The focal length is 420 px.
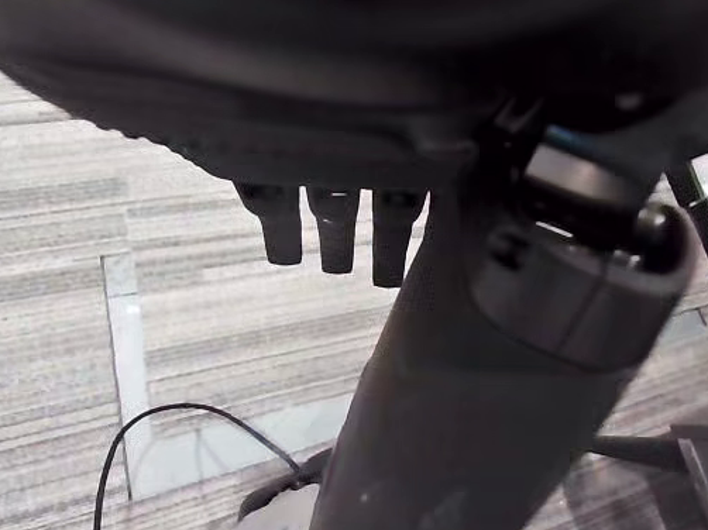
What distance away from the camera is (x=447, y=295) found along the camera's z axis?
7.4 cm

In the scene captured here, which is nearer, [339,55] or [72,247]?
[339,55]

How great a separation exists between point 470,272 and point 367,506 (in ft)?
0.231

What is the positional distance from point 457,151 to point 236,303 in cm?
64.6

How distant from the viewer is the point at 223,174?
0.077 m

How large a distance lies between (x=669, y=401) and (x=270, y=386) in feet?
2.377

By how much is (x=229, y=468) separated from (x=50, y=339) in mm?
299

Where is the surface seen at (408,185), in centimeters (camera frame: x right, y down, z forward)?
(1.0, -1.3, 7.4)

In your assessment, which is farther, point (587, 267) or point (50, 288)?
point (50, 288)

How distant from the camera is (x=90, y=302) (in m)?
0.638

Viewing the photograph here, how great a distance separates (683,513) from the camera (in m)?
0.671

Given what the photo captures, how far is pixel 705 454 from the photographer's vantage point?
39.0 cm

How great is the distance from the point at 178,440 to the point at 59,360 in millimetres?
191

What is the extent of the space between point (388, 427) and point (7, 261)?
0.736 metres

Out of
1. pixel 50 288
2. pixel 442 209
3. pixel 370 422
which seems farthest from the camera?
pixel 50 288

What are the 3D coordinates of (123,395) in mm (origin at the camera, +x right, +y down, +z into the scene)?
(-311, 179, 597)

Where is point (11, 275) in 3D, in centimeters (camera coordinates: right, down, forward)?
(-47.0, 1.7, 63.5)

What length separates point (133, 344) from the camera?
24.59 inches

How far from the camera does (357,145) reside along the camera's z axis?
0.064 m

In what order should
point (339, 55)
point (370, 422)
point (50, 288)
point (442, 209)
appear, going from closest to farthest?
1. point (339, 55)
2. point (442, 209)
3. point (370, 422)
4. point (50, 288)

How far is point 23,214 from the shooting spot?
2.204ft

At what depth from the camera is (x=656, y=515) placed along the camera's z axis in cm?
66.4
